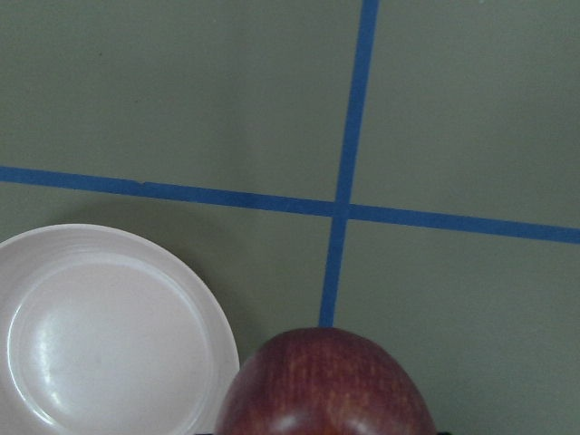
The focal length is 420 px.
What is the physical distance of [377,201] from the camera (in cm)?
27.9

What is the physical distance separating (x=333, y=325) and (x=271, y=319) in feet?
0.143

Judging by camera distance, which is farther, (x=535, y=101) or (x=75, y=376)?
(x=75, y=376)

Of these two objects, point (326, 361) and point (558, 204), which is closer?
point (326, 361)

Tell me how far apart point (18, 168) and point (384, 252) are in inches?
9.86

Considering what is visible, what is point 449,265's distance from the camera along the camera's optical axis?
11.18 inches

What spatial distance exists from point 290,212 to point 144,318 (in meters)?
0.122

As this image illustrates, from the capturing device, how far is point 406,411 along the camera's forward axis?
0.481 feet

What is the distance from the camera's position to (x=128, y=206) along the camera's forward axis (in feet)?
0.922

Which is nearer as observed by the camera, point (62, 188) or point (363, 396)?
point (363, 396)

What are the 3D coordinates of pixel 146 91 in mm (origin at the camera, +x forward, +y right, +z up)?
(270, -92, 82)

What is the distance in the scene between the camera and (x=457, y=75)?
10.48 inches

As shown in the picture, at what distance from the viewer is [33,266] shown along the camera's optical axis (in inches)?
10.90

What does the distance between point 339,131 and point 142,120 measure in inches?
5.02

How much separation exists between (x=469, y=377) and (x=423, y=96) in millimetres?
196

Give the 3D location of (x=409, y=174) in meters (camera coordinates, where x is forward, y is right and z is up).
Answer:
(0.276, 0.078, 0.029)

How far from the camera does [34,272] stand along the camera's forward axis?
28.0 cm

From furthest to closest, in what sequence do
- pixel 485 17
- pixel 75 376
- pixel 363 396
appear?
pixel 75 376 > pixel 485 17 > pixel 363 396

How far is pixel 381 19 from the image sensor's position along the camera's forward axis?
26.3cm

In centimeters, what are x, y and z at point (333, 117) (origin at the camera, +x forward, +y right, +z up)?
(27.0, 2.8, 6.6)

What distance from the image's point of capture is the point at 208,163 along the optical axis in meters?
0.276

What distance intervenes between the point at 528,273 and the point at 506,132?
0.096m

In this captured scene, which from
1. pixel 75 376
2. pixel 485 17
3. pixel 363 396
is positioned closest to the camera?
pixel 363 396
